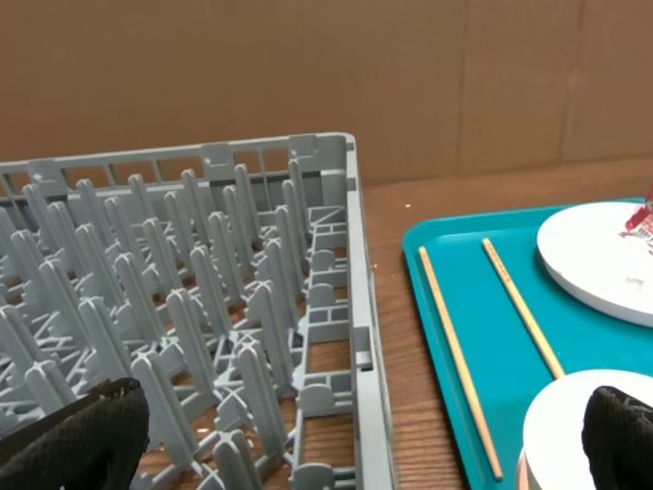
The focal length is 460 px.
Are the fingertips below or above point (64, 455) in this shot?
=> above
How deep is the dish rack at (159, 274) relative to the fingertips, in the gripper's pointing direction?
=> approx. 25.7 cm
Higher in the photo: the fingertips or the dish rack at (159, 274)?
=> the dish rack at (159, 274)
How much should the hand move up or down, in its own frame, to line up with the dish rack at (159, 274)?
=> down: 11.8 cm
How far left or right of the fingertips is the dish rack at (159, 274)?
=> left: 17.3 cm
